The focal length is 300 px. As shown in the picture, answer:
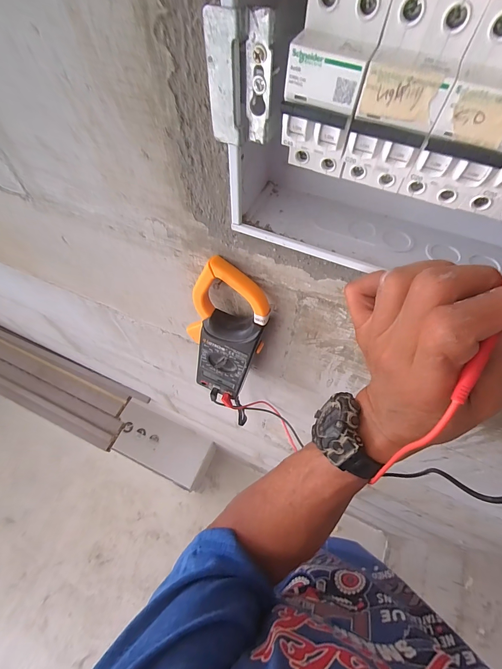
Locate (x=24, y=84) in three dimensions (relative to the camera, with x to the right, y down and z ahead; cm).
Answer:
(-16.3, -17.9, 21.5)

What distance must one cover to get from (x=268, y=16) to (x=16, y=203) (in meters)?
0.357

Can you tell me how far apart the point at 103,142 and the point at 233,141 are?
11.6 centimetres

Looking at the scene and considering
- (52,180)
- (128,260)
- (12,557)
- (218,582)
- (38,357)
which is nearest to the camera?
(218,582)

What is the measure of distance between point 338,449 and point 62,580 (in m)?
1.628

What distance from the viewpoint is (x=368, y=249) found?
9.16 inches

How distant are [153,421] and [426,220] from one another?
1.324m

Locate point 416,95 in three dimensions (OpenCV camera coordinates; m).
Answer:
(0.072, -0.105, 0.131)

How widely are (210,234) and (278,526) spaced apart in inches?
11.00

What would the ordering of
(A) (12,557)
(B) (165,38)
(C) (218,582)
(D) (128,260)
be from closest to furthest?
1. (B) (165,38)
2. (C) (218,582)
3. (D) (128,260)
4. (A) (12,557)

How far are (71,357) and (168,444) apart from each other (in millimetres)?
550

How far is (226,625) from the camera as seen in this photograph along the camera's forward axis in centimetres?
22.4

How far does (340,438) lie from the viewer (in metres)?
0.244

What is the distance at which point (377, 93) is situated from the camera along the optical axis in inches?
5.33

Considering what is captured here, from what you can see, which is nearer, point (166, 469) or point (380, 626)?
point (380, 626)

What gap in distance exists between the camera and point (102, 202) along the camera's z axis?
0.949 feet

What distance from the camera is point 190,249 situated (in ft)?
0.955

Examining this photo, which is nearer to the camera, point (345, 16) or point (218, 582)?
point (345, 16)

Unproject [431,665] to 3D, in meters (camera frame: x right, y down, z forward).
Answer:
(0.156, 0.286, 0.258)

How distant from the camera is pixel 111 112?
0.678 ft

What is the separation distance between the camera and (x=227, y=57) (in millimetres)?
149

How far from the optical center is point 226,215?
0.240 m

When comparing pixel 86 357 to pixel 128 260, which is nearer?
pixel 128 260
